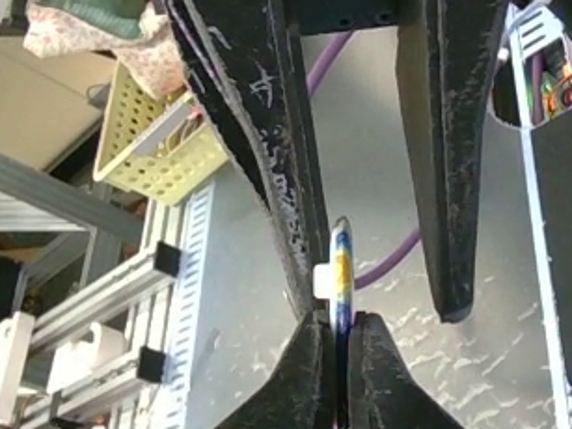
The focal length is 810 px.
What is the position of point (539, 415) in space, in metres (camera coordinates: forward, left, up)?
(0.398, -0.129, -0.102)

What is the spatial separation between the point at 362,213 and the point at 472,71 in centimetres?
44.2

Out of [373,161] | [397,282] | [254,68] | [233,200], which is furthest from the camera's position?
[233,200]

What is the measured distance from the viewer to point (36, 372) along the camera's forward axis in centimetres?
94.3

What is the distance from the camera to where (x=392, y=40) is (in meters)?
0.643

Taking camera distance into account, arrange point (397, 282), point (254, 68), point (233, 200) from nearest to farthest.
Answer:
point (254, 68) < point (397, 282) < point (233, 200)

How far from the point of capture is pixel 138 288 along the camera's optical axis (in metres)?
0.783

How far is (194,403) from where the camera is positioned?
64.8cm

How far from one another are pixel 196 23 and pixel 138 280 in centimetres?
65.1

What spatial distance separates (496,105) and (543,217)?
0.339 ft

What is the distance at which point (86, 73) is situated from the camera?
9.268 ft

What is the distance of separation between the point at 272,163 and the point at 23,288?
276.7cm

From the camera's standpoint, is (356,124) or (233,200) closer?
(356,124)

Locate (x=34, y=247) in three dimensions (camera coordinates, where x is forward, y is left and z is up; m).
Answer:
(2.814, 0.851, -0.111)

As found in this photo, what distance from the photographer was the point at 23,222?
2.362 meters

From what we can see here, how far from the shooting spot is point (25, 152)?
2.639 m

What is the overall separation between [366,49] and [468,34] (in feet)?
1.774

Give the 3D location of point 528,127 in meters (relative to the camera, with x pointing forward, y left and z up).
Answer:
(0.489, -0.150, 0.054)

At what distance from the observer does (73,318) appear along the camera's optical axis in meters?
0.857

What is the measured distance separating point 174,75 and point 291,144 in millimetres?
671

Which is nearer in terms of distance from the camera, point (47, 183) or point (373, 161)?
point (373, 161)

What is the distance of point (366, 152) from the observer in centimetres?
61.0

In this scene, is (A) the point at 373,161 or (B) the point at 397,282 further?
(A) the point at 373,161
